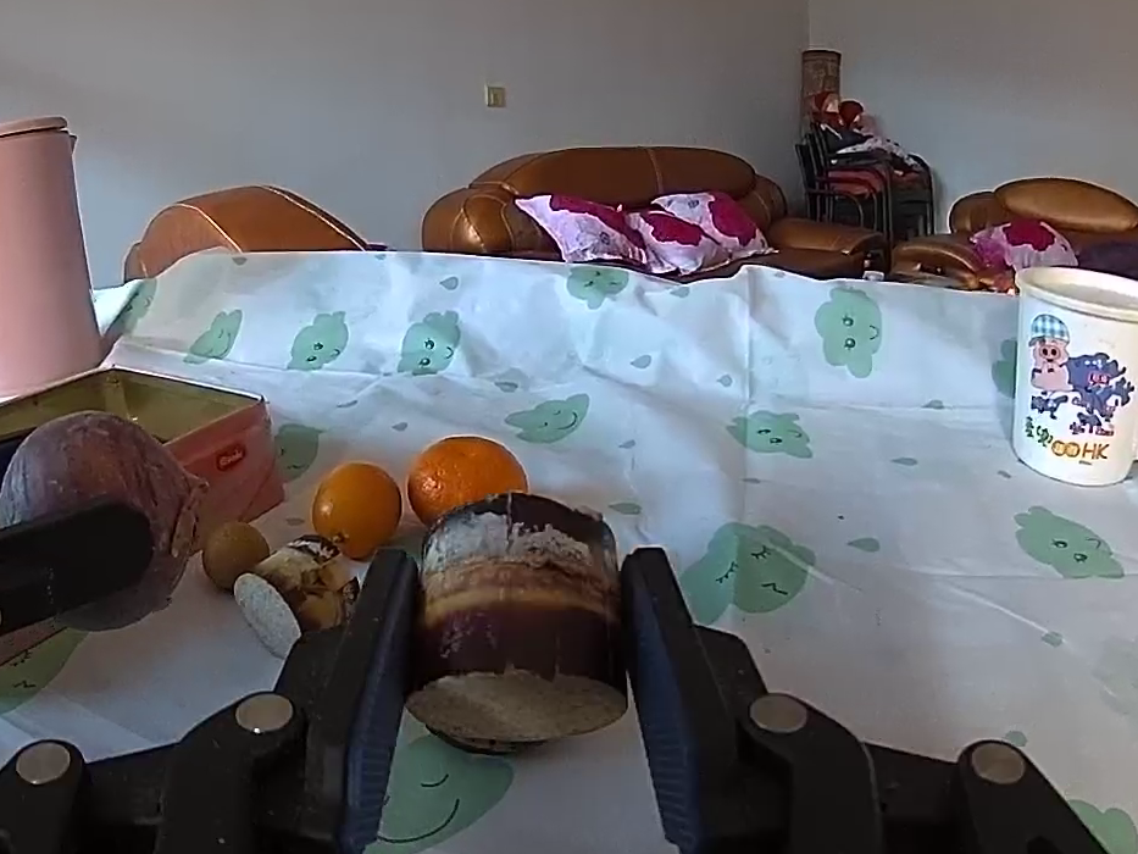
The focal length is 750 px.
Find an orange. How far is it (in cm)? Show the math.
Position in the image: (459, 470)
Edge pixels: (408, 492), (512, 453)
Apparent size = √((512 - 408)² + (492 - 453)²) = 111 px
Real size ≈ 4.4 cm
Depth = focal length · real size / apparent size = 750 · 4.4 / 111 = 29.7 cm
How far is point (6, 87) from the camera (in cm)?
192.1
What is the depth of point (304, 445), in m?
0.385
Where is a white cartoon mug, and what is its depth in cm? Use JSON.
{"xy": [1097, 337], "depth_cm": 27.6}
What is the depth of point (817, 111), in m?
4.050
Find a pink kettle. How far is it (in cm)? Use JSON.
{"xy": [18, 332], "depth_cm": 50.0}
